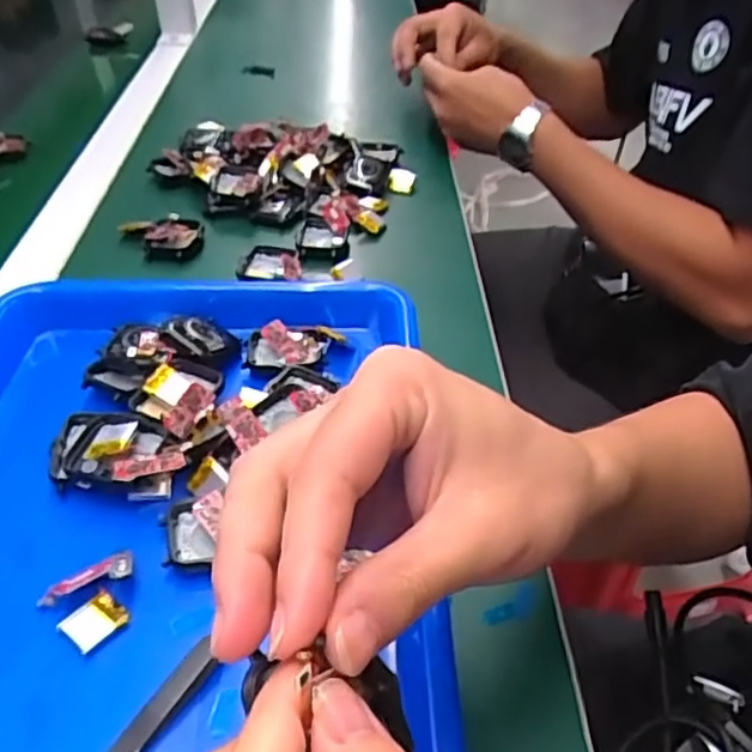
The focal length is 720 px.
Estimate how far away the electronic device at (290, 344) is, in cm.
43.5
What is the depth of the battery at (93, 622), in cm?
29.4
